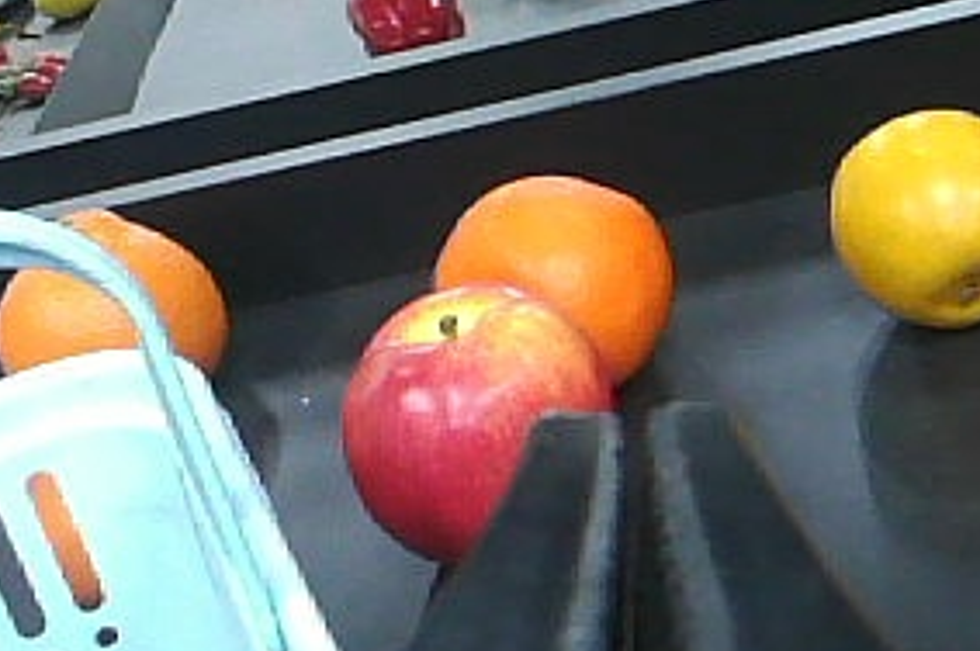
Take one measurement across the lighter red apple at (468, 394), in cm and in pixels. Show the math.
Physical size ≈ 8.9 cm
Opposite edges: (365, 498), (552, 311)
Size in pixels = sqrt((552 - 365)^2 + (498 - 311)^2) = 264 px
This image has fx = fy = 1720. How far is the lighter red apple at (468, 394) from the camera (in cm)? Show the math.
Depth = focal length * physical size / size in pixels = 1720 * 8.9 / 264 = 58.0 cm
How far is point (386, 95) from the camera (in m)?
0.941
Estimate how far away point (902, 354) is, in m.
0.677
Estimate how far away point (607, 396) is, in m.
0.606
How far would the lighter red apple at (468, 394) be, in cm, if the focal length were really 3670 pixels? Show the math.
Depth = focal length * physical size / size in pixels = 3670 * 8.9 / 264 = 123.7 cm
